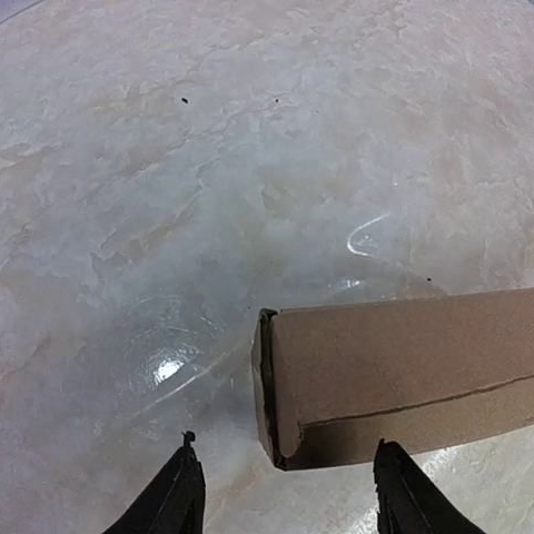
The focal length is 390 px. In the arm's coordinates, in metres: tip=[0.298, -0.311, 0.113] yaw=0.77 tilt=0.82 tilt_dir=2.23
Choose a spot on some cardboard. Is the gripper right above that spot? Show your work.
Cardboard: pixel (429, 373)
Spot straight below the gripper: (288, 462)
Gap right in the picture ≈ 0.038 m
Gap up in the picture ≈ 0.022 m
Picture right, in the arm's axes = (cos(yaw), sin(yaw)) = (cos(0.77), sin(0.77)) = (0.718, 0.696)
Picture up, in the arm's axes = (-sin(yaw), cos(yaw)) = (-0.696, 0.718)
Move = gap right × picture right + gap up × picture up = 0.038 × (0.718, 0.696) + 0.022 × (-0.696, 0.718) = (0.012, 0.042) m
Target = tip + move = (0.298, -0.311) + (0.012, 0.042) = (0.310, -0.269) m
Length of the move = √(0.012² + 0.042²) = 0.044 m
Lined up (within 0.02 m)? 0.044 ≥ 0.02, so no
